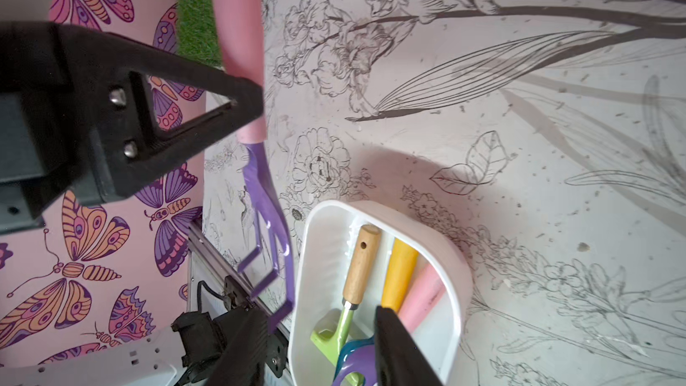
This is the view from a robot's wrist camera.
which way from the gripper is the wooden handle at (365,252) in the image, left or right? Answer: right
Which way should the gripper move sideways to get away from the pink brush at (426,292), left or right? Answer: left
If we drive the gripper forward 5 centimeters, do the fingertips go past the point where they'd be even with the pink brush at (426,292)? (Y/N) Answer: N
